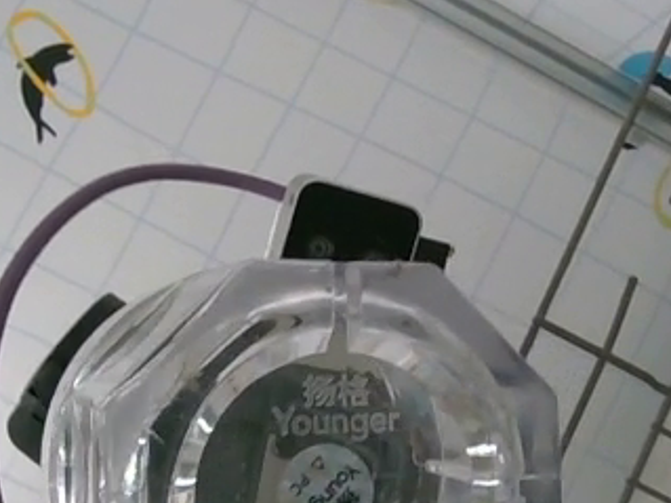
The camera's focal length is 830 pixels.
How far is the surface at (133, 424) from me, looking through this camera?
9.7 cm
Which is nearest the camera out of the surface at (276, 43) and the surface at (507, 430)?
the surface at (507, 430)
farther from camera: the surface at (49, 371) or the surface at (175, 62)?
the surface at (175, 62)
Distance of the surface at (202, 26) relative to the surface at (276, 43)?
7.2 cm
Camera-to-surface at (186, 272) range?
80.1 cm
